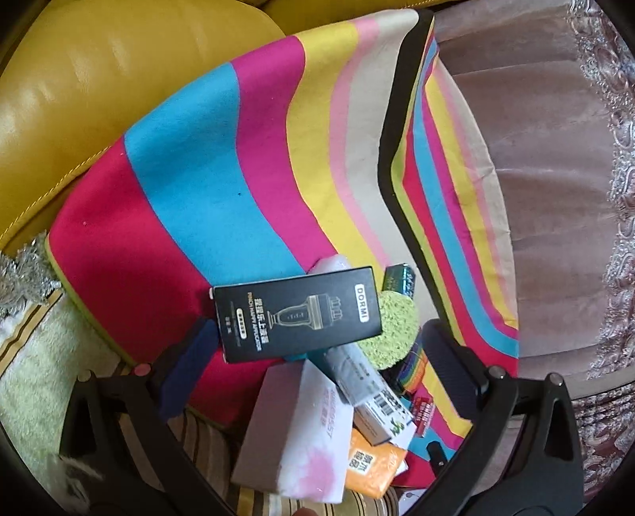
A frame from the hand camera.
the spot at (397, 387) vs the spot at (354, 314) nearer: The spot at (354, 314)
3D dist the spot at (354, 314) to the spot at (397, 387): 163 millimeters
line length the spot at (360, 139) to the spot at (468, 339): 583 millimeters
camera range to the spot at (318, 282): 113 millimeters
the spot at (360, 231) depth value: 252 millimeters
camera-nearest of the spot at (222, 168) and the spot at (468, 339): The spot at (222, 168)
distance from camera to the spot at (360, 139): 226 millimeters
